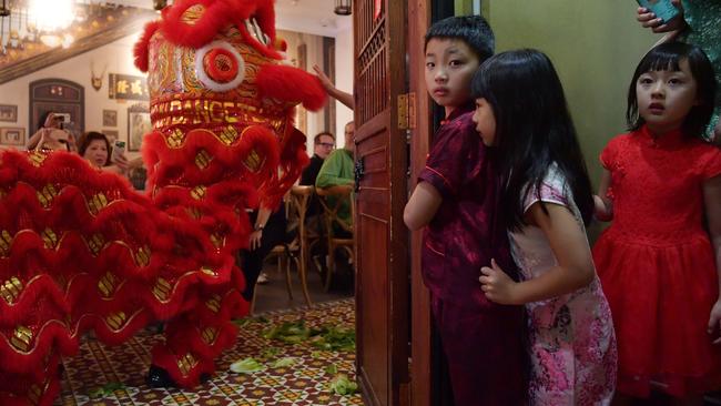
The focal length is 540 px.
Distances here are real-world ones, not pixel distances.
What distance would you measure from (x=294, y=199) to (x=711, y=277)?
3.13 metres

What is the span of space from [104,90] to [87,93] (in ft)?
0.62

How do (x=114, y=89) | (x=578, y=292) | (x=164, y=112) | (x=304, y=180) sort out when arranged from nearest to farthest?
(x=578, y=292) → (x=164, y=112) → (x=304, y=180) → (x=114, y=89)

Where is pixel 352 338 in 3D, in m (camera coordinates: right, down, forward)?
(-0.05, 0.82, 3.22)

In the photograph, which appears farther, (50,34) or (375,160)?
(50,34)

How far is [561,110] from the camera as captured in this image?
41.9 inches

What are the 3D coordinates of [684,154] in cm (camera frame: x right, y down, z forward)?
(80, -12, 132)

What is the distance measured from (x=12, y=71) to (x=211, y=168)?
465cm

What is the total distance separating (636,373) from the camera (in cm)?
133

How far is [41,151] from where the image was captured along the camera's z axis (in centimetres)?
198

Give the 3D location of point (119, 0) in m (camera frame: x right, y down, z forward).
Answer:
(-2.76, -2.32, 6.15)

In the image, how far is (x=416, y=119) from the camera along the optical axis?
1521 mm

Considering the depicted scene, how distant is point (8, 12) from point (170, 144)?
128 inches

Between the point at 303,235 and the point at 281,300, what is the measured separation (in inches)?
27.5

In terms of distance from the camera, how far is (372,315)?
2010 mm

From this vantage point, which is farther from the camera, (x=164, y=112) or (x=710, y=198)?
(x=164, y=112)

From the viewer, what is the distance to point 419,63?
1.48m

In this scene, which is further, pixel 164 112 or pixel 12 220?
pixel 164 112

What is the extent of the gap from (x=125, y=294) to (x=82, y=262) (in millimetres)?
209

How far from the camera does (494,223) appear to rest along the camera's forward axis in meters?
1.14

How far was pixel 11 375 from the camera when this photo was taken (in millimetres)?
1947

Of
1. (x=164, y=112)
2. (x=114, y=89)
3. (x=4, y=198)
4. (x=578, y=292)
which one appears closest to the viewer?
(x=578, y=292)

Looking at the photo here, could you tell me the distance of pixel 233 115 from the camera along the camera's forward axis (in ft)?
7.68
